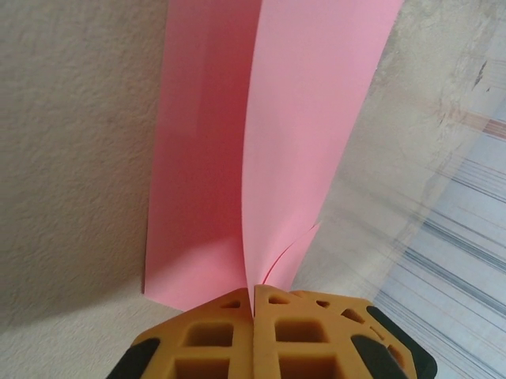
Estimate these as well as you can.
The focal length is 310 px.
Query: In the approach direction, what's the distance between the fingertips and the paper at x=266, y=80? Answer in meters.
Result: 0.019
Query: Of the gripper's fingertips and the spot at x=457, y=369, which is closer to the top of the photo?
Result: the gripper's fingertips
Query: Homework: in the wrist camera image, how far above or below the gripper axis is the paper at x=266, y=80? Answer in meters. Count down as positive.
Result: -0.061
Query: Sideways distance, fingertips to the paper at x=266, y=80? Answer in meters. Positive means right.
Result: 0.003
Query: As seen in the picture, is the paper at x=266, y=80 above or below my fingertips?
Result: above
